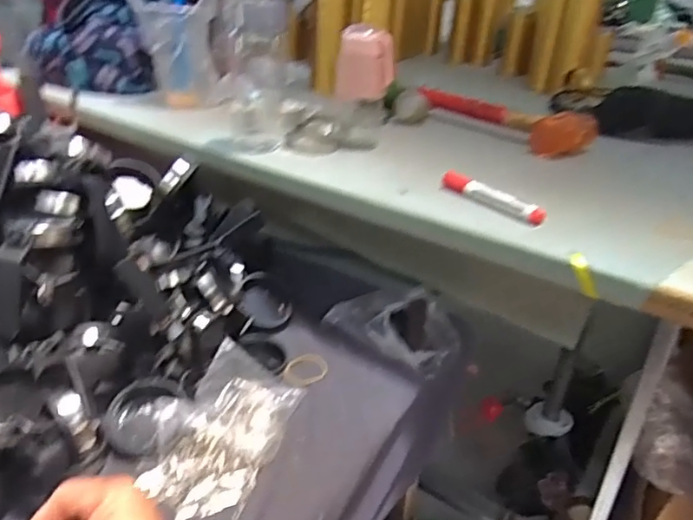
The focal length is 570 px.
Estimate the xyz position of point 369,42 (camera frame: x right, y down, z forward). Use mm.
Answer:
(28, -270, 708)

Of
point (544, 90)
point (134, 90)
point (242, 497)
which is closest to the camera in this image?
point (242, 497)

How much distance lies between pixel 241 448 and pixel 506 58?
1336mm

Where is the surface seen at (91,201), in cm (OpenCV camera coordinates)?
(-23.5, -5.4, 52.0)

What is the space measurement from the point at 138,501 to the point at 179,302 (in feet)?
0.830

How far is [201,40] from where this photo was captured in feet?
2.971

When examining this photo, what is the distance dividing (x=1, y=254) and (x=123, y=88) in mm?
578

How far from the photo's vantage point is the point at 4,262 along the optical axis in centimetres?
45.1

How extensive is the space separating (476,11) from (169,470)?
4.908 feet

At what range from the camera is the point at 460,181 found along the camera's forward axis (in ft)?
2.103

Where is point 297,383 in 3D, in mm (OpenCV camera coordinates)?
(-53, 133, 611)

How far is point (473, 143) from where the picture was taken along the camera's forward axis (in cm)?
88.6

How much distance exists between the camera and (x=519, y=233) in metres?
0.653

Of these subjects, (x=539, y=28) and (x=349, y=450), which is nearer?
(x=349, y=450)

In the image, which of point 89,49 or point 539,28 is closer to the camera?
point 89,49

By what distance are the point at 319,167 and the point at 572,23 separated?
0.803 m

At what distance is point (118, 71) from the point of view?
92.9 cm

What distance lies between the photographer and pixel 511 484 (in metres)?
1.142

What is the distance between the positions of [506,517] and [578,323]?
355mm

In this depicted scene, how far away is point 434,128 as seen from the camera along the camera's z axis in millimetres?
934

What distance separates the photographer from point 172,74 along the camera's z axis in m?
0.901

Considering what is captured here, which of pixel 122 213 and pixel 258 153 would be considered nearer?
pixel 122 213

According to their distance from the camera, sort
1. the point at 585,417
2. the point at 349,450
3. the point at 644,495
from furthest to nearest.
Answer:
the point at 585,417, the point at 644,495, the point at 349,450
